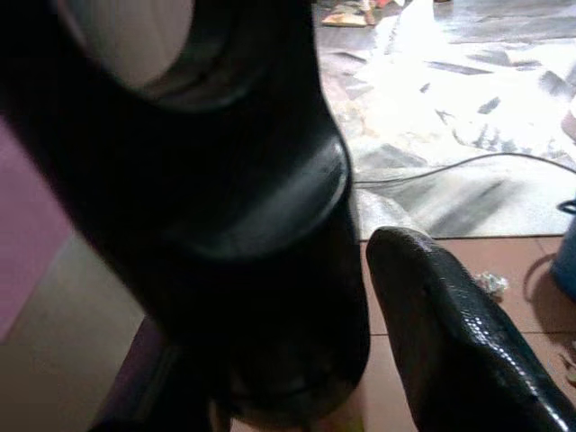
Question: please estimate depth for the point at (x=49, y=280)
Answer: 49.9 cm

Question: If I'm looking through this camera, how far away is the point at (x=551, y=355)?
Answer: 78.6 cm

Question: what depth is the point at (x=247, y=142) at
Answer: 6.3 cm

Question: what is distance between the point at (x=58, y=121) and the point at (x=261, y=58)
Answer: 4.4 cm

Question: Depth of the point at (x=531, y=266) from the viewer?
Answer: 91.9 cm

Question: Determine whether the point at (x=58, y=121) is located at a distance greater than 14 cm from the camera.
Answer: no

